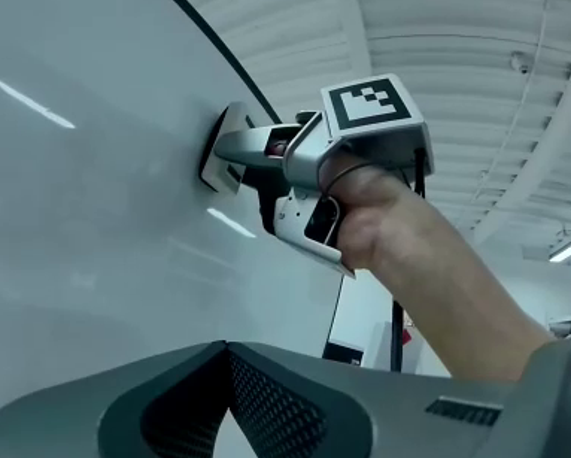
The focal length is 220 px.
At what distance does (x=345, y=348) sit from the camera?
1.655m

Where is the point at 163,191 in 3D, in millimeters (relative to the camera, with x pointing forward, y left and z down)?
(227, 136, -43)

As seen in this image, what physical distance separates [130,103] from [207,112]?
115mm

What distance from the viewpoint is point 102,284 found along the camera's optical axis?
0.554 feet

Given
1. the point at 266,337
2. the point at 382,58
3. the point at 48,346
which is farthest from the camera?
the point at 382,58

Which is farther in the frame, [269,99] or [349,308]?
[349,308]

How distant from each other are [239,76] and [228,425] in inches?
25.58

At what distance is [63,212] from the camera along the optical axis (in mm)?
135

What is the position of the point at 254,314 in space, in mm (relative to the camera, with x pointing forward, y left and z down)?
(399, 53, 157)

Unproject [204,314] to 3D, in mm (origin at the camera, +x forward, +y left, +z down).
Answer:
(293, 109, 122)

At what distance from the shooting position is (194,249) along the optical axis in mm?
272

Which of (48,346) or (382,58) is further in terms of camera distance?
(382,58)

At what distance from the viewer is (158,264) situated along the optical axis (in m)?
0.226

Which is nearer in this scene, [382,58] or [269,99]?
[382,58]

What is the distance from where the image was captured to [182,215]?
0.252 m

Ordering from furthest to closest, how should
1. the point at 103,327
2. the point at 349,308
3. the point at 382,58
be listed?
the point at 349,308 > the point at 382,58 > the point at 103,327

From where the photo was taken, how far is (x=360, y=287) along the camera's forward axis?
342.5 cm

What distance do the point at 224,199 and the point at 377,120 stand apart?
0.228 metres

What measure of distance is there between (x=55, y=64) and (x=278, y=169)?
24.5cm

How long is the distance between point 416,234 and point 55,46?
0.334m

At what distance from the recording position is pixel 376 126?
0.490 feet

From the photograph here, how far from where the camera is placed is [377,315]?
316.0cm

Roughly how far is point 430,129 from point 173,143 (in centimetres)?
213.0
